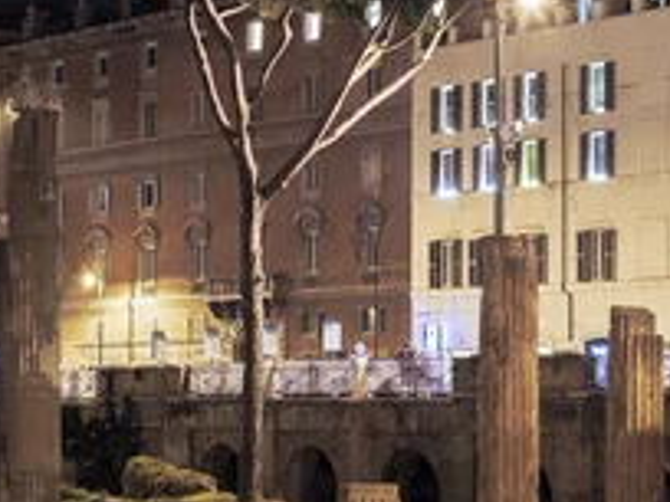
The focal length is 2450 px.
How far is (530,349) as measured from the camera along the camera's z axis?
24.1 meters

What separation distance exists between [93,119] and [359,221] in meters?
13.2

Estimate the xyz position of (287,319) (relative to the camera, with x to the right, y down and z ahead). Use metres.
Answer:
(-1.21, 1.76, 62.33)

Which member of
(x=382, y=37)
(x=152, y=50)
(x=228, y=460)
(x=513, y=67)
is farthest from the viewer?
(x=152, y=50)

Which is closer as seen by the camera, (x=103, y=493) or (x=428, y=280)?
(x=103, y=493)

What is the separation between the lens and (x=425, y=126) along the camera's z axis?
56228 mm

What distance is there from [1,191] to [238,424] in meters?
31.2

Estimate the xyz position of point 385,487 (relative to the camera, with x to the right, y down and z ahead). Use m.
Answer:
(0.46, 2.12, 22.03)

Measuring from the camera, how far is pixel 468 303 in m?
54.5

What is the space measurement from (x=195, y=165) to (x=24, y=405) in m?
37.2

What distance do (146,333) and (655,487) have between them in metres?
44.0

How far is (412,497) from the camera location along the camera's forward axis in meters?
42.1

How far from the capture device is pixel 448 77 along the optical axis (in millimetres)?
55449

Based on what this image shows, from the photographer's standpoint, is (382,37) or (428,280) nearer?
(382,37)

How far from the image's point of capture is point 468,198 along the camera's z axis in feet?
179

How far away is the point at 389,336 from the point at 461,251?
428 centimetres

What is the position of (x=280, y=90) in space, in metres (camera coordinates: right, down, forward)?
(-1.41, -4.18, 63.62)

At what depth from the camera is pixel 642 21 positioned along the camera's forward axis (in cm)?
5022

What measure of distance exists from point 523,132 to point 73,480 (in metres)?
15.5

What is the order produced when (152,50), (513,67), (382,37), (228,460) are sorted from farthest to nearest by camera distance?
(152,50), (513,67), (228,460), (382,37)

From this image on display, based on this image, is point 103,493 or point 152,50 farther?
point 152,50

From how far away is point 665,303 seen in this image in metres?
49.4

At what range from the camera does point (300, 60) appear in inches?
2462
